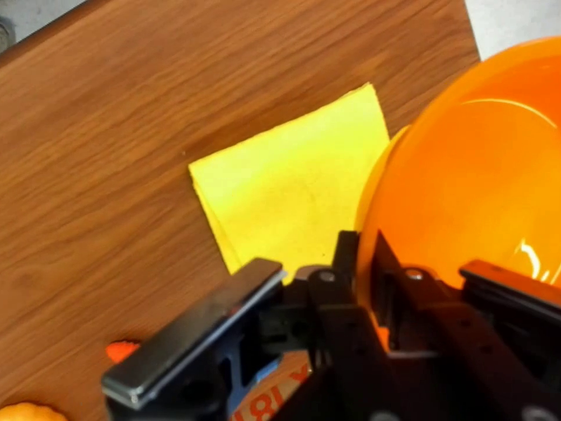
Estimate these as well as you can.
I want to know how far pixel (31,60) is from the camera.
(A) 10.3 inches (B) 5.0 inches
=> (A) 10.3 inches
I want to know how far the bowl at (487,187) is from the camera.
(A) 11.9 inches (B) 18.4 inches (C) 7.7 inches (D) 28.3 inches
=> (C) 7.7 inches
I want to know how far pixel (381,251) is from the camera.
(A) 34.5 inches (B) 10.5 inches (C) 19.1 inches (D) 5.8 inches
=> (D) 5.8 inches
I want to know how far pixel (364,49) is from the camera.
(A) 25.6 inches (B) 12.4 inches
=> (B) 12.4 inches
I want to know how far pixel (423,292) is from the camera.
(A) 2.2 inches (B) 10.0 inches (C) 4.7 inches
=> (C) 4.7 inches
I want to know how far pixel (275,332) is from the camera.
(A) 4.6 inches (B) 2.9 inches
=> (A) 4.6 inches
